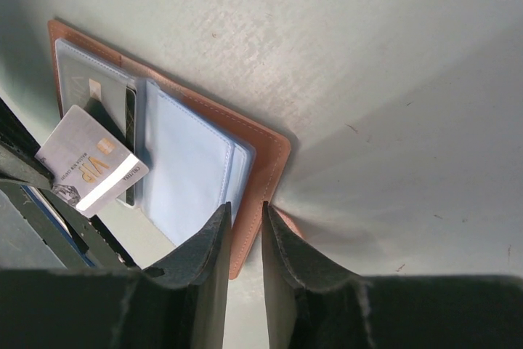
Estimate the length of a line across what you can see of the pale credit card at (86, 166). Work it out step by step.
Actual span ~ 5.4 cm
Endpoints: (50, 135), (118, 195)
Apparent span = sqrt((118 - 50)**2 + (195 - 135)**2) = 91 px
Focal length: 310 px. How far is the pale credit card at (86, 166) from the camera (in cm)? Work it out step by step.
Depth = focal length * actual span / apparent span = 310 * 5.4 / 91 = 18.4 cm
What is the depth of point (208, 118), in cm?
15.4
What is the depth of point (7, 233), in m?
0.41
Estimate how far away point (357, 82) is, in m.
0.12
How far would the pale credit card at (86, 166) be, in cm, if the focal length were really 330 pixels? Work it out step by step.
Depth = focal length * actual span / apparent span = 330 * 5.4 / 91 = 19.6 cm
